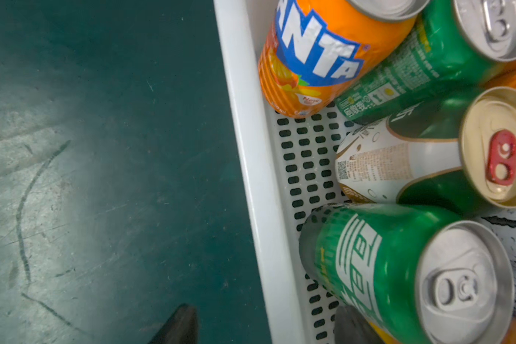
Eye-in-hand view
For the orange can at x=348, y=7 and the white basket at x=289, y=183, which is farther from the camera?
the white basket

How far should the jaws open to grab the matching slim can at x=415, y=265?
~6.4 cm

